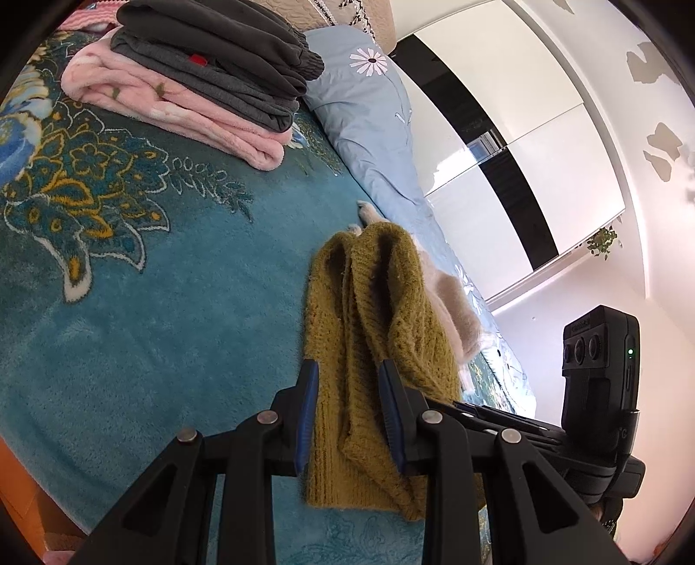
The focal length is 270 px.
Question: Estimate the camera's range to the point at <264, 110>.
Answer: Roughly 242 mm from the viewpoint.

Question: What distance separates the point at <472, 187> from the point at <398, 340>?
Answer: I get 1913 mm.

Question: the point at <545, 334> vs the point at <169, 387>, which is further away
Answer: It would be the point at <545, 334>.

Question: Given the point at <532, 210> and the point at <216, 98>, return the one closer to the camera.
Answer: That would be the point at <216, 98>.

